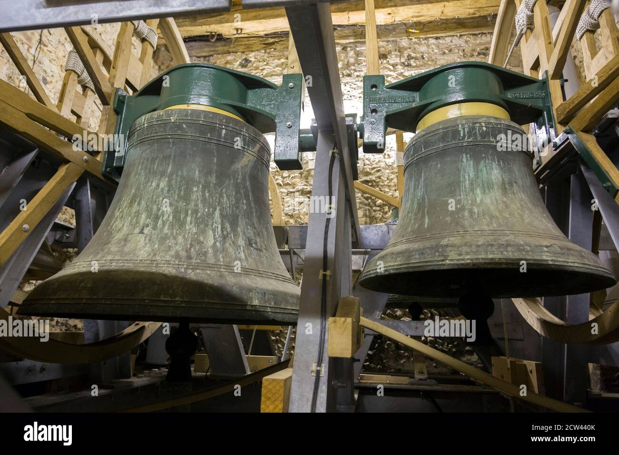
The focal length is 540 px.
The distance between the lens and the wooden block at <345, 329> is 173cm.
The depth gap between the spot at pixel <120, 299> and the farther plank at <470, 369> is 43cm.
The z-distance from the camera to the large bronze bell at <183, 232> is 189cm.
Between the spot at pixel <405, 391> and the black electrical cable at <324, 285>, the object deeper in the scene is the spot at pixel <405, 391>.
